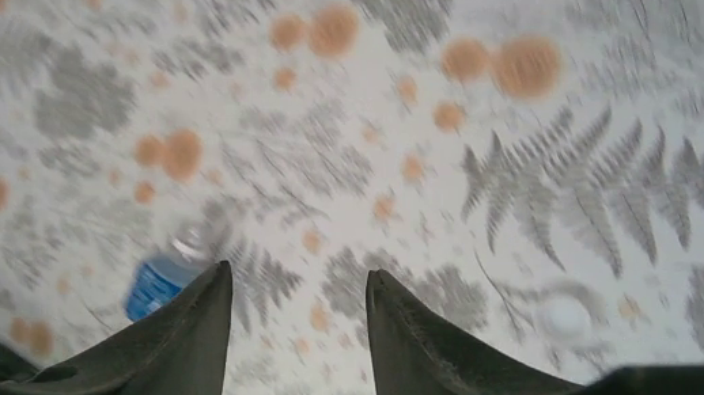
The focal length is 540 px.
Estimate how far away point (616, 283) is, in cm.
31.2
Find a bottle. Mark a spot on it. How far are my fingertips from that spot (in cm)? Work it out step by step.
Where the fingertips would meet: at (298, 277), depth ≈ 14.9 cm
Bottle: at (170, 270), depth ≈ 41.7 cm
Forward = object depth - fingertip depth = 41.7 - 14.9 = 26.8 cm
Right of the fingertips ≈ -10.3 cm
Down from the fingertips ≈ 3.0 cm
Total distance = √(forward² + right² + down²) = √(26.8² + (-10.3)² + 3.0²) = 28.9 cm
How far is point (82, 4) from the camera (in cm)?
56.0
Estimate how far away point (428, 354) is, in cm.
8.4
